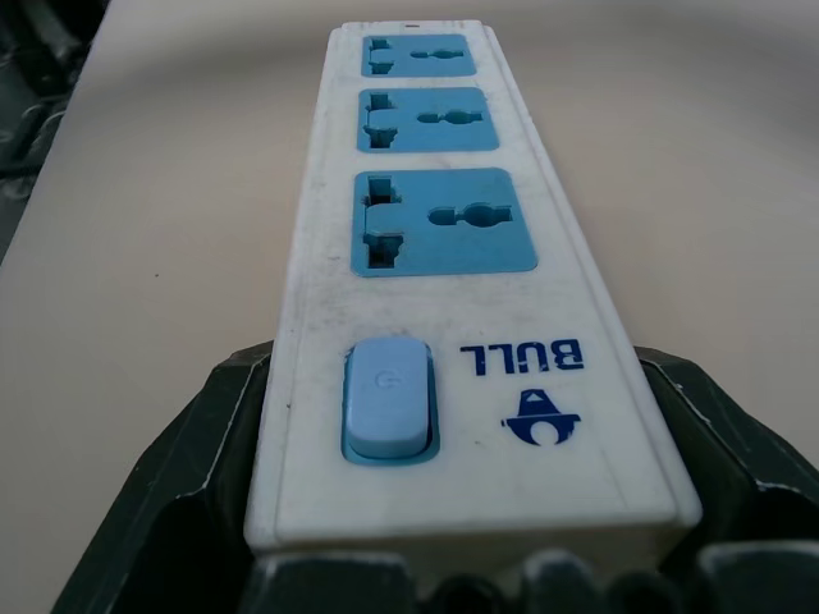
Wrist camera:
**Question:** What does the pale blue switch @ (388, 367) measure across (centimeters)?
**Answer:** 1.1 cm

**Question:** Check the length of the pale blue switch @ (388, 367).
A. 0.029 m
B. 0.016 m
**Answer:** B

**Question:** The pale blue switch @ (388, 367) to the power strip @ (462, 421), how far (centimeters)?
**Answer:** 1.2 cm

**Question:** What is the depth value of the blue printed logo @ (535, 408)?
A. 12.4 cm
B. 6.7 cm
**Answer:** B

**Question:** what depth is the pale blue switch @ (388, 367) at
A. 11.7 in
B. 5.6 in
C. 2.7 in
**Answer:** C

